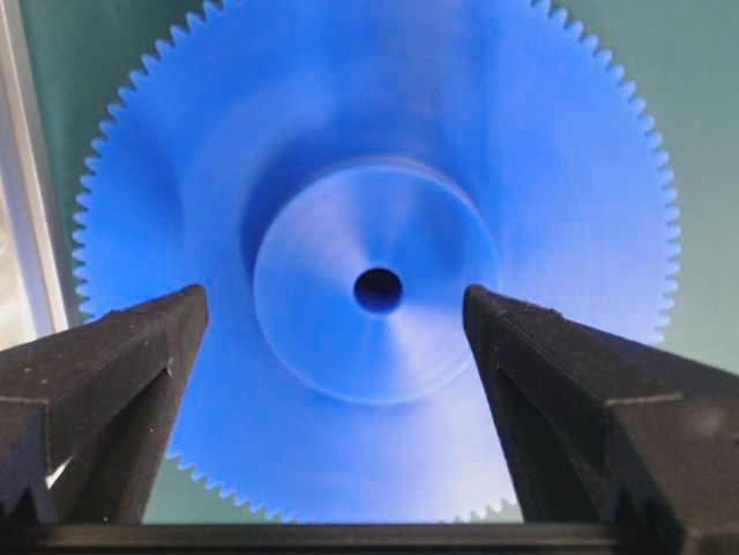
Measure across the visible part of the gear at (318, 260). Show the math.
Real span ≈ 15.5 cm
Endpoints: (83, 260), (673, 260)
Apparent span = 673 − 83 = 590 px
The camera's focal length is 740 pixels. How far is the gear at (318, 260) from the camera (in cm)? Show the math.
Depth = focal length × real span ÷ apparent span = 740 × 15.5 ÷ 590 = 19.4 cm
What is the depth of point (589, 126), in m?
0.183
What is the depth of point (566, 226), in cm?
18.9
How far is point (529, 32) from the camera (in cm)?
17.7
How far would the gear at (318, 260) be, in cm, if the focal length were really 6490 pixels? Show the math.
Depth = focal length × real span ÷ apparent span = 6490 × 15.5 ÷ 590 = 170.5 cm
